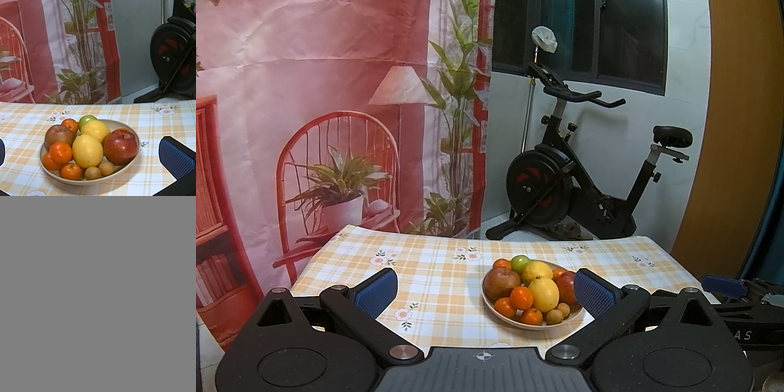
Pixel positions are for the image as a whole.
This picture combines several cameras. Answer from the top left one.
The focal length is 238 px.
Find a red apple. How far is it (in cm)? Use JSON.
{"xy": [121, 146], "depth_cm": 38.4}
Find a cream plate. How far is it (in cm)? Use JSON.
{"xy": [116, 172], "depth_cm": 39.1}
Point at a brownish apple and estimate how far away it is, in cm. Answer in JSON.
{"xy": [59, 136], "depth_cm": 43.9}
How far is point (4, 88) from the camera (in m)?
0.896
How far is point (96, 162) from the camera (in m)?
0.387
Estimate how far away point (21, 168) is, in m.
0.446
